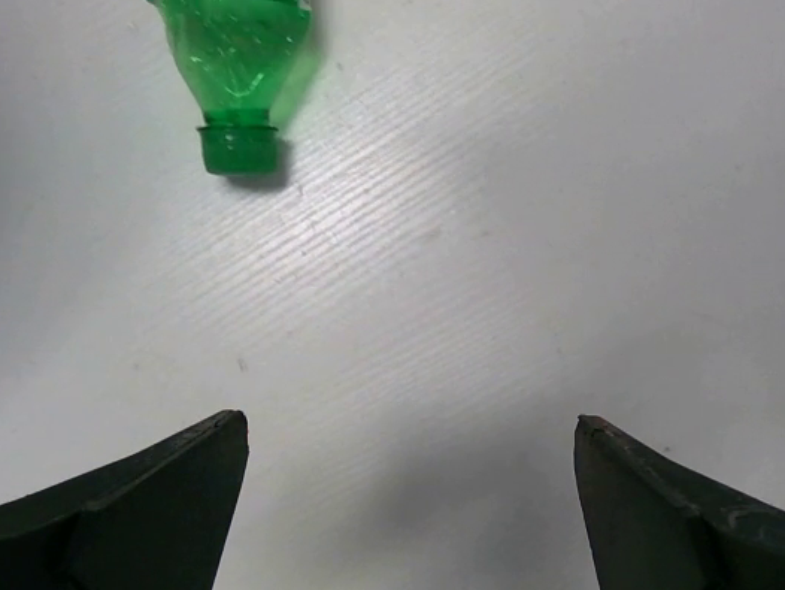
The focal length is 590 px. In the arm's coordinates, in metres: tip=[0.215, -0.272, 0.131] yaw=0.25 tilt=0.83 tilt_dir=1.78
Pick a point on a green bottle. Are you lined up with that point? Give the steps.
Green bottle: at (241, 56)
Spot straight below the gripper: (408, 381)
Error right in the picture: about -0.064 m
Error up in the picture: about 0.128 m
Picture right, in the arm's axes = (cos(yaw), sin(yaw)) = (cos(0.25), sin(0.25)) = (0.969, 0.247)
Picture up, in the arm's axes = (-sin(yaw), cos(yaw)) = (-0.247, 0.969)
Move = error right * picture right + error up * picture up = -0.064 * (0.969, 0.247) + 0.128 * (-0.247, 0.969) = (-0.094, 0.108) m
New position = tip + move = (0.215, -0.272) + (-0.094, 0.108) = (0.121, -0.164) m
Length of the move = sqrt((-0.094)^2 + 0.108^2) = 0.143 m
Lined up (within 0.02 m)? 0.143 >= 0.02, so no
